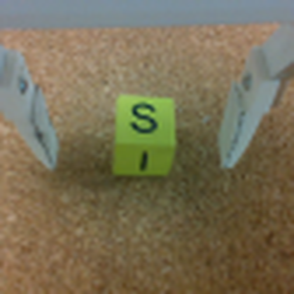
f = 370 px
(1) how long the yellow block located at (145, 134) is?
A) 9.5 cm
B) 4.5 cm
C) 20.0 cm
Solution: B)
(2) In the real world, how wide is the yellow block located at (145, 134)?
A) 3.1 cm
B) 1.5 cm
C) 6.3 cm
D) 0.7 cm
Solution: A)
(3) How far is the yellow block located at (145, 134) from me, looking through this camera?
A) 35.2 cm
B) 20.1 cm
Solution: B)
